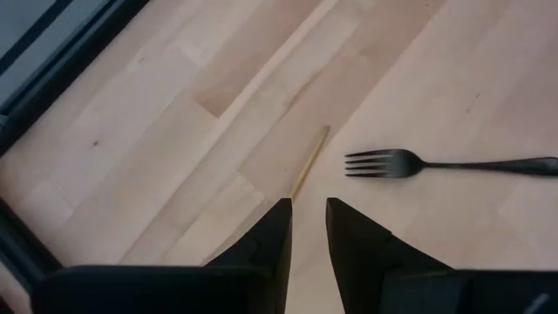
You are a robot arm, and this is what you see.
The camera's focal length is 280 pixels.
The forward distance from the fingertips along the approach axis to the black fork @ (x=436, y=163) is 12.6 cm.
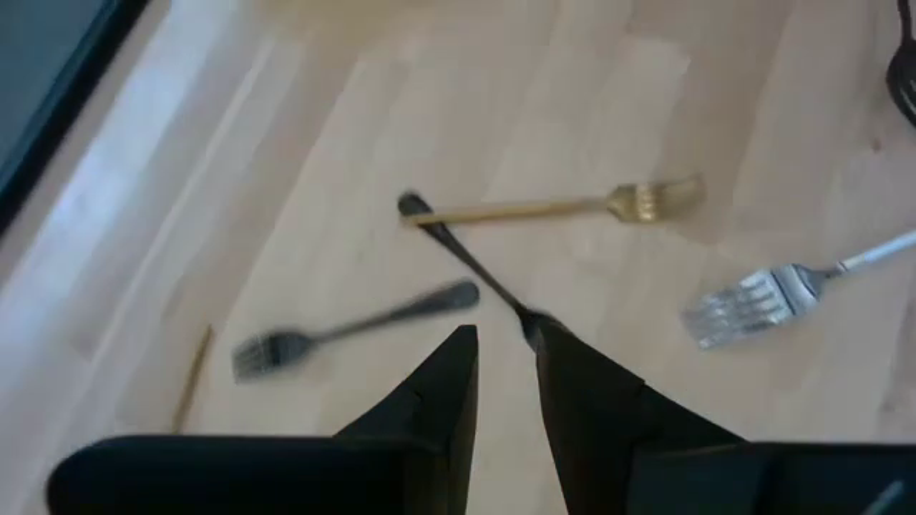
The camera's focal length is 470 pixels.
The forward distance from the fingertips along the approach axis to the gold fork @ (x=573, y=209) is 19.1 cm.
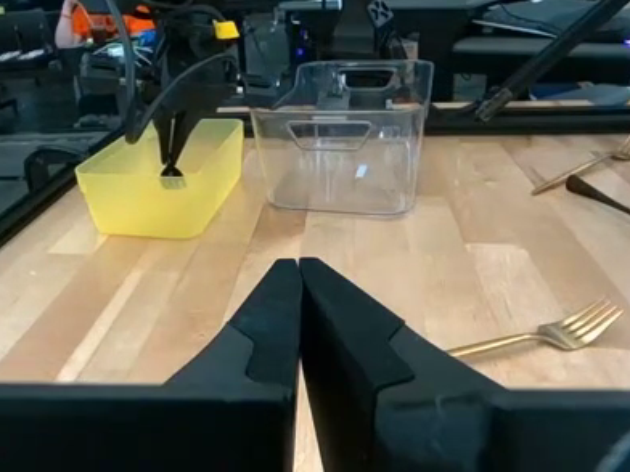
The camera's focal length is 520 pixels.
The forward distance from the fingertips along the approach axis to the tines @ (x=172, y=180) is 34.4 cm.
